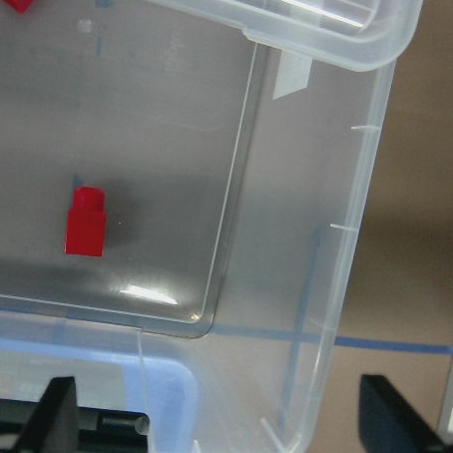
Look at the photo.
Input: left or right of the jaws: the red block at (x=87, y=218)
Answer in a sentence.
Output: The lateral correction needed for the red block at (x=87, y=218) is to the left.
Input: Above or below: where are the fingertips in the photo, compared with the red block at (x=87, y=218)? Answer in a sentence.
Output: In the photo, the fingertips are below the red block at (x=87, y=218).
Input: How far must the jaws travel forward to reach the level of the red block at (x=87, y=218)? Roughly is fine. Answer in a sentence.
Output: The gripper's remaining advance to be level with the red block at (x=87, y=218) is 0.23 metres.
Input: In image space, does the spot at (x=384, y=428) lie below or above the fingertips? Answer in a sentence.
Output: The spot at (x=384, y=428) appears below the fingertips in the photo.
